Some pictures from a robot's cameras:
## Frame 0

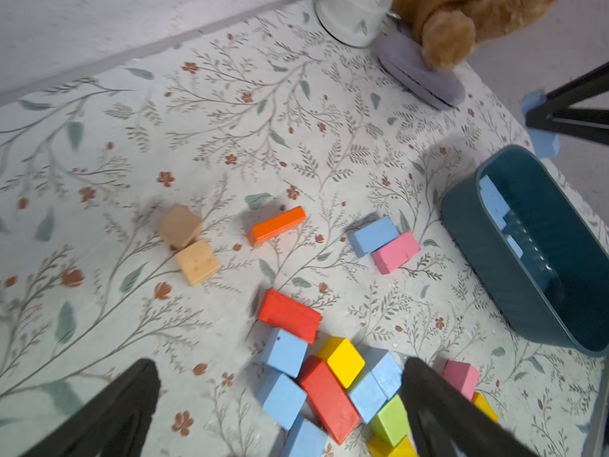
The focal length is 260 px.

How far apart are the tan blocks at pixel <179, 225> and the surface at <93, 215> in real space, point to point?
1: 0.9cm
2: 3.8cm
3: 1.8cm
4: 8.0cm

4

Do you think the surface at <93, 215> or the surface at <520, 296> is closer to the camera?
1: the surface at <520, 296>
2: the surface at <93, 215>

2

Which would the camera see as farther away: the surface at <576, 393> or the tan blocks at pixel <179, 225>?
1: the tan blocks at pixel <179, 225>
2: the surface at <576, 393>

2

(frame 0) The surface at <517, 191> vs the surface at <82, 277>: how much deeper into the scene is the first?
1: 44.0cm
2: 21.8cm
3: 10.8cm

2

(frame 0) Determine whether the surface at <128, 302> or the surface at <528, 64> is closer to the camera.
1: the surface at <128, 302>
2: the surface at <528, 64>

1

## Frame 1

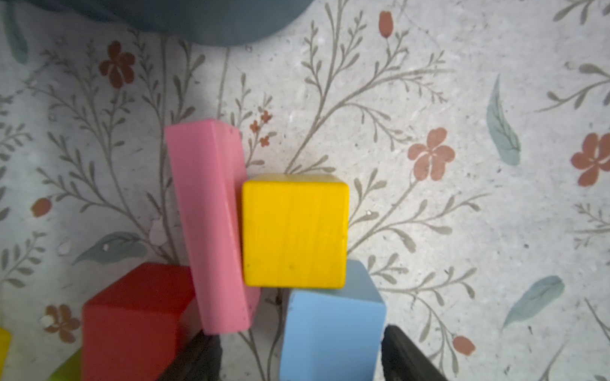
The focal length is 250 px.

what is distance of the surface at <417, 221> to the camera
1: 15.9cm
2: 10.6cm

2

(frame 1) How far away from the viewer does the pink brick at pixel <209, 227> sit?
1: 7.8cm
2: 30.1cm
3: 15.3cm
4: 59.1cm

1

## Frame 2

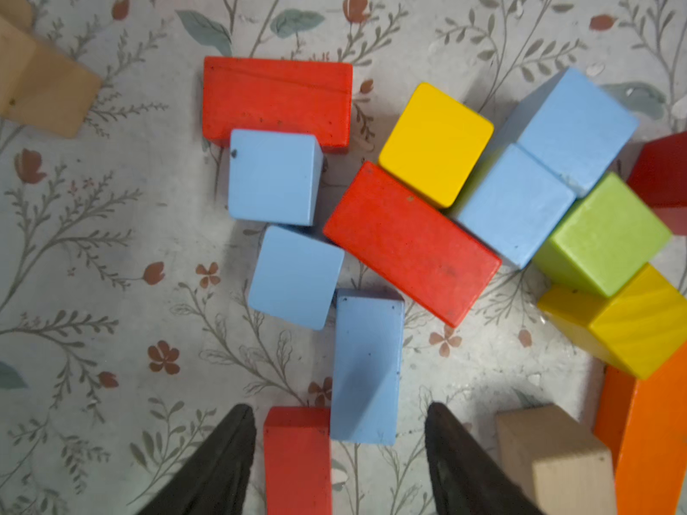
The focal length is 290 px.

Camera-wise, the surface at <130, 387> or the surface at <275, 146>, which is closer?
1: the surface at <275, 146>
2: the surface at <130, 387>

1

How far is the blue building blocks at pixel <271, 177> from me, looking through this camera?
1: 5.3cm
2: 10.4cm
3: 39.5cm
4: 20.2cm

2

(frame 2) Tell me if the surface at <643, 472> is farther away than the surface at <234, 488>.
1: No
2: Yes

2

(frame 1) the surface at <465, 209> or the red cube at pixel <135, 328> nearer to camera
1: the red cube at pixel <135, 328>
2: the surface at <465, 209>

1

